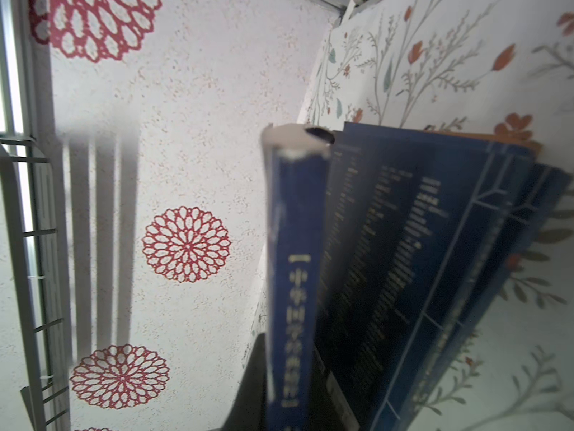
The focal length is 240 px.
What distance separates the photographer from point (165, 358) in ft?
1.966

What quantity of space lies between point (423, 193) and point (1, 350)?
2.555ft

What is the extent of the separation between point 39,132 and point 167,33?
0.783 feet

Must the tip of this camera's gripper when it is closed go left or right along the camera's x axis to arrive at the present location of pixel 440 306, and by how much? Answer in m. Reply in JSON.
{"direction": "right", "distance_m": 0.065}

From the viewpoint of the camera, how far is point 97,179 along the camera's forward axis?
40.5 centimetres

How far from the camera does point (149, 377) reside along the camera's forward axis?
60.9 centimetres

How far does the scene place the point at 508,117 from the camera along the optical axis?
125mm

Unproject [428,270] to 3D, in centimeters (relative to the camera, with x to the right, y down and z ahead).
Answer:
(6.2, 2.2, 10.7)

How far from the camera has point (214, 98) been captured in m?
0.405

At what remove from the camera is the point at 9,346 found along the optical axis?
1.567 ft

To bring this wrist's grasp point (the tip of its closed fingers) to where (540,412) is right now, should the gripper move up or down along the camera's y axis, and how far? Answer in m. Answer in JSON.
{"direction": "down", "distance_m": 0.026}

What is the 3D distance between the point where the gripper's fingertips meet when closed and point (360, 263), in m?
0.073

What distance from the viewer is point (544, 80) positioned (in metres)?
0.113

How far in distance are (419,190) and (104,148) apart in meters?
0.467

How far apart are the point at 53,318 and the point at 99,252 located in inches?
4.66

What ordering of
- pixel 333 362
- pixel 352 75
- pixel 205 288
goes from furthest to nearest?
pixel 205 288 > pixel 352 75 > pixel 333 362

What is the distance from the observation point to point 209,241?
507 millimetres

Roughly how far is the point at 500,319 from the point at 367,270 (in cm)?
6.3

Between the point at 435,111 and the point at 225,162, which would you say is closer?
the point at 435,111

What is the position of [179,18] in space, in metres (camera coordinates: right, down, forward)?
(-0.161, -0.275, 0.352)

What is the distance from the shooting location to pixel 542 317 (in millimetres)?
105

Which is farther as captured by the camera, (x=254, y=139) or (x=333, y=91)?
(x=254, y=139)

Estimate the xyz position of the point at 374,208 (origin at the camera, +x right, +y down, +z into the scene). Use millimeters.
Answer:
(51, -4, 141)

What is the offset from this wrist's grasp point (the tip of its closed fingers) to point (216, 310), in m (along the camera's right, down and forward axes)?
(-0.169, 0.162, 0.483)

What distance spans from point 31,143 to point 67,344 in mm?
318

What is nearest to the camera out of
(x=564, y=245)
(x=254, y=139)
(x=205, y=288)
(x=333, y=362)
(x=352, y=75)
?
(x=564, y=245)

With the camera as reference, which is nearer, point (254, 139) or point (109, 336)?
point (254, 139)
